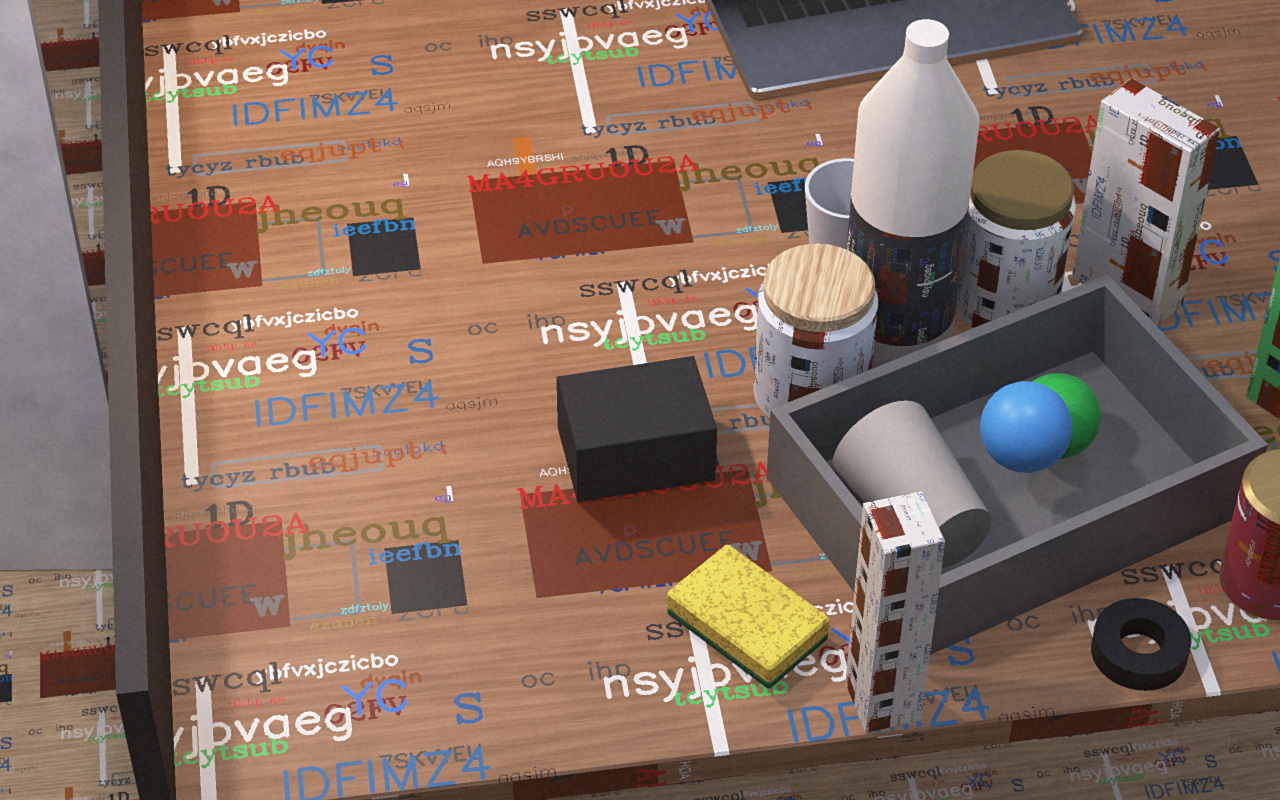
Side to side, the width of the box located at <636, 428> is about 0.1 m.
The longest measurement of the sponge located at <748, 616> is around 0.1 m.
